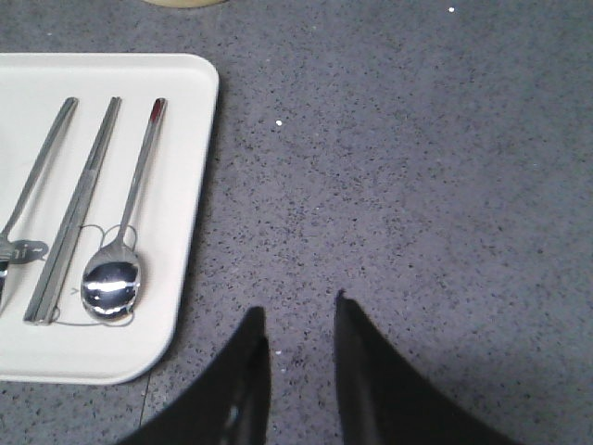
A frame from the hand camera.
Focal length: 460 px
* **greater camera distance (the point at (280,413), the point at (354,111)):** the point at (354,111)
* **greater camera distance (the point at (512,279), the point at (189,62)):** the point at (189,62)
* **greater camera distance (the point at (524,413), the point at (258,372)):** the point at (524,413)
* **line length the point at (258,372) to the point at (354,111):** 30 centimetres
